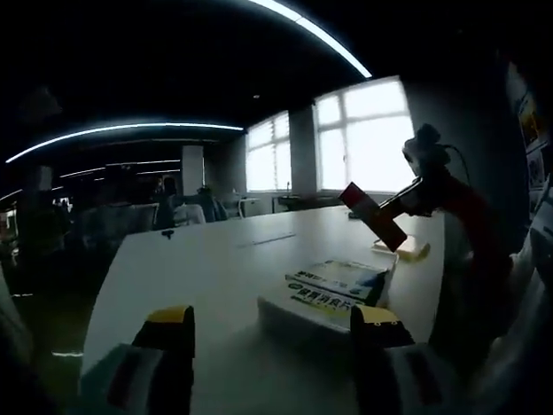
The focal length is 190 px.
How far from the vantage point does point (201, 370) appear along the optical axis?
0.454 ft

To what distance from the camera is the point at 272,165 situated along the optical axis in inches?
168.32

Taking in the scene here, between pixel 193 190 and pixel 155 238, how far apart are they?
5.352 m

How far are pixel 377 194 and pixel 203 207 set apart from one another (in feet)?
7.353

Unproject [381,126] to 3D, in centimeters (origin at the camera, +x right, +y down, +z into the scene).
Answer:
(149.8, -119.8, 221.9)

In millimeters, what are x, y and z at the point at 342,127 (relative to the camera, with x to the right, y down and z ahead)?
(1069, -1328, 2744)

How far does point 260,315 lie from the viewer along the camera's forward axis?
223 mm

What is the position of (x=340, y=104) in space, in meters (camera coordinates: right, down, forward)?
(1.070, -1.759, 2.692)

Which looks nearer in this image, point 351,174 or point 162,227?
point 162,227

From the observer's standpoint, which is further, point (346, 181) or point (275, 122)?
point (275, 122)

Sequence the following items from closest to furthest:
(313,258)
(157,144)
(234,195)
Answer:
(313,258)
(234,195)
(157,144)

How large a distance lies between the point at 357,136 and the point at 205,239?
2700 millimetres

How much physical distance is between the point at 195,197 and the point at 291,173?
8.011 feet

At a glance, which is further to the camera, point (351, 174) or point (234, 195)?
point (234, 195)

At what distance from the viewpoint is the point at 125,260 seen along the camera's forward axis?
0.465 metres

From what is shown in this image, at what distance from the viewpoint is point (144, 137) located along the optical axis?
410.5cm

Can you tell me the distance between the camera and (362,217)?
0.302 meters

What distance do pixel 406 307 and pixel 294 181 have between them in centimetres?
356.7

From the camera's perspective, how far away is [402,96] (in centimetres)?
183.0

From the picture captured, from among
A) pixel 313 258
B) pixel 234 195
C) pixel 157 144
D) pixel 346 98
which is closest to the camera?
pixel 313 258

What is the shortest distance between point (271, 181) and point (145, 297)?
162.99 inches

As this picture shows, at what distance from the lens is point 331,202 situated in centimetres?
294.3

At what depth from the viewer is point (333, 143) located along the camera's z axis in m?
2.969
